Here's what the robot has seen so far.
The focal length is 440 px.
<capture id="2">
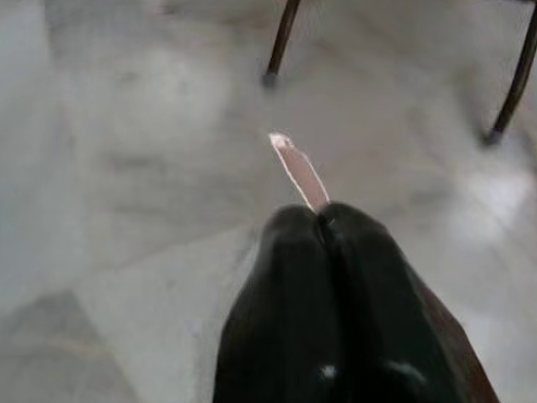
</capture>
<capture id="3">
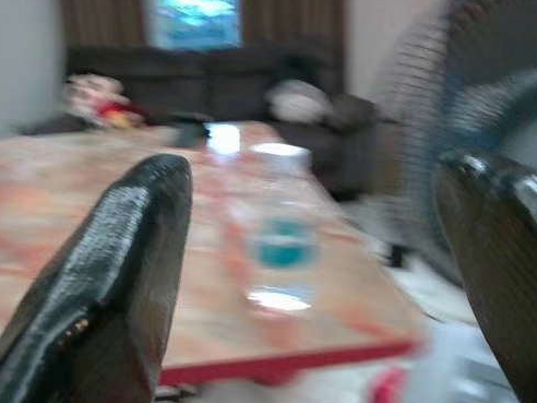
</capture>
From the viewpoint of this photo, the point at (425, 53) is 404 millimetres away.
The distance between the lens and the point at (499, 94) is 406 millimetres.
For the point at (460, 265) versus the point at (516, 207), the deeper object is the point at (460, 265).
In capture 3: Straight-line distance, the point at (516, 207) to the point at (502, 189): 5 millimetres.
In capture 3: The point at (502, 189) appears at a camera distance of 73 millimetres.
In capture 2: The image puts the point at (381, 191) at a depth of 813 millimetres.
